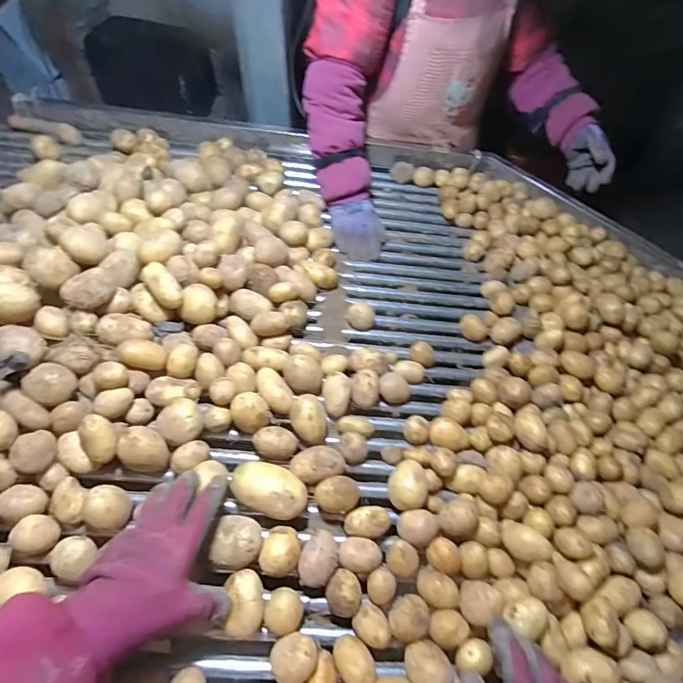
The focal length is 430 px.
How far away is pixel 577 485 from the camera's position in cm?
54.3

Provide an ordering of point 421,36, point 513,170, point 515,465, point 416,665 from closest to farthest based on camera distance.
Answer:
point 416,665 → point 515,465 → point 421,36 → point 513,170

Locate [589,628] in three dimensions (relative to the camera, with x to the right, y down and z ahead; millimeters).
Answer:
(256, 296, 444)

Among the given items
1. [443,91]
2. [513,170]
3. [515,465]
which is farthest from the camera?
[513,170]

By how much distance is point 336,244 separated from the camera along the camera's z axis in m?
0.785

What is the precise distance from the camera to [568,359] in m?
0.638

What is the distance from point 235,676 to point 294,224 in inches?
23.89

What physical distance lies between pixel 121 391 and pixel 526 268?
2.204 feet

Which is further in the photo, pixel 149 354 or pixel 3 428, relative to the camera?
pixel 149 354

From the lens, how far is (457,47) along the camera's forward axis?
74.2 centimetres

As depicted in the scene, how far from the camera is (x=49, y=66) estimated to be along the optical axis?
6.651 feet

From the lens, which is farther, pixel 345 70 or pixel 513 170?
pixel 513 170

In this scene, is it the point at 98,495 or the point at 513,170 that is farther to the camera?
the point at 513,170

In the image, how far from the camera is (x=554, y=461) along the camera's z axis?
57.3cm

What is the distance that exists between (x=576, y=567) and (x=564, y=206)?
0.712 metres

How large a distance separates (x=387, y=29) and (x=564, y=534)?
80.9 cm

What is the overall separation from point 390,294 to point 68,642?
59.8 cm

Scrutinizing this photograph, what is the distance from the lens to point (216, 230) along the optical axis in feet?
2.178

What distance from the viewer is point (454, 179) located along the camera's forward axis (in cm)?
90.7

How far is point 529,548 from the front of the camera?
0.474 meters

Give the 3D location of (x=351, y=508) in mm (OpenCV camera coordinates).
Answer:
(12, 200, 514)

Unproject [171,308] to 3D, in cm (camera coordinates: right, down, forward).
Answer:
(-23.7, -4.7, 60.1)

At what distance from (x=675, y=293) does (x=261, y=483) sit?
0.780 m
